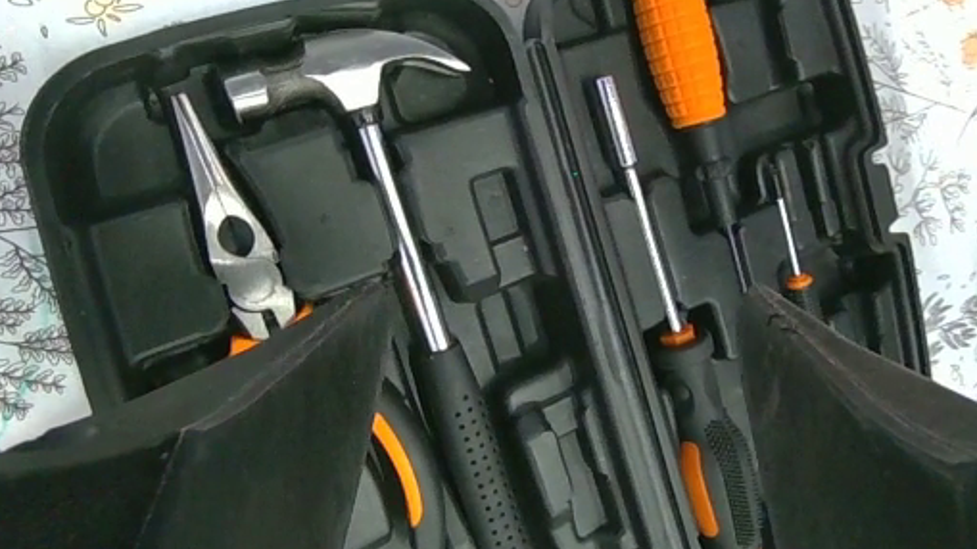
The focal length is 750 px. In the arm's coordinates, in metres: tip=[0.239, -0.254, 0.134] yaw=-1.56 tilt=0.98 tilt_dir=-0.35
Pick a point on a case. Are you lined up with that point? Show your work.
Case: pixel (528, 231)
Going straight down, the gripper lands at: (415, 268)
Offset right in the picture: about 0.038 m
Offset up in the picture: about 0.012 m
Picture right, in the arm's axes = (cos(yaw), sin(yaw)) = (cos(-1.56), sin(-1.56)) = (0.011, -1.000)
Picture up, in the arm's axes = (-sin(yaw), cos(yaw)) = (1.000, 0.011)
Move = offset right * picture right + offset up * picture up = 0.038 * (0.011, -1.000) + 0.012 * (1.000, 0.011) = (0.012, -0.038) m
Target = tip + move = (0.239, -0.254) + (0.012, -0.038) = (0.251, -0.292) m
Length of the move = sqrt(0.012^2 + (-0.038)^2) = 0.040 m
Lined up (within 0.02 m)? 0.040 >= 0.02, so no
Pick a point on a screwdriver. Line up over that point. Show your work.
Screwdriver: pixel (716, 457)
Going straight down, the gripper lands at: (415, 268)
Offset right in the picture: about 0.113 m
Offset up in the picture: about -0.074 m
Picture right, in the arm's axes = (cos(yaw), sin(yaw)) = (cos(-1.56), sin(-1.56)) = (0.011, -1.000)
Picture up, in the arm's axes = (-sin(yaw), cos(yaw)) = (1.000, 0.011)
Move = offset right * picture right + offset up * picture up = 0.113 * (0.011, -1.000) + (-0.074) * (1.000, 0.011) = (-0.073, -0.114) m
Target = tip + move = (0.239, -0.254) + (-0.073, -0.114) = (0.166, -0.368) m
Length of the move = sqrt((-0.073)^2 + (-0.114)^2) = 0.135 m
Lined up already (within 0.02 m)? 0.135 >= 0.02, so no
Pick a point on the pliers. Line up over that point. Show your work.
Pliers: pixel (242, 256)
Going straight down, the gripper lands at: (415, 268)
Offset right in the picture: about -0.051 m
Offset up in the picture: about 0.005 m
Picture right, in the arm's axes = (cos(yaw), sin(yaw)) = (cos(-1.56), sin(-1.56)) = (0.011, -1.000)
Picture up, in the arm's axes = (-sin(yaw), cos(yaw)) = (1.000, 0.011)
Move = offset right * picture right + offset up * picture up = -0.051 * (0.011, -1.000) + 0.005 * (1.000, 0.011) = (0.004, 0.051) m
Target = tip + move = (0.239, -0.254) + (0.004, 0.051) = (0.243, -0.203) m
Length of the move = sqrt(0.004^2 + 0.051^2) = 0.051 m
Lined up already (within 0.02 m)? 0.051 >= 0.02, so no
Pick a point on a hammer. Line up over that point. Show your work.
Hammer: pixel (340, 68)
Going straight down, the gripper lands at: (415, 268)
Offset right in the picture: about -0.024 m
Offset up in the picture: about 0.062 m
Picture right, in the arm's axes = (cos(yaw), sin(yaw)) = (cos(-1.56), sin(-1.56)) = (0.011, -1.000)
Picture up, in the arm's axes = (-sin(yaw), cos(yaw)) = (1.000, 0.011)
Move = offset right * picture right + offset up * picture up = -0.024 * (0.011, -1.000) + 0.062 * (1.000, 0.011) = (0.062, 0.025) m
Target = tip + move = (0.239, -0.254) + (0.062, 0.025) = (0.301, -0.229) m
Length of the move = sqrt(0.062^2 + 0.025^2) = 0.067 m
Lined up already (within 0.02 m)? 0.067 >= 0.02, so no
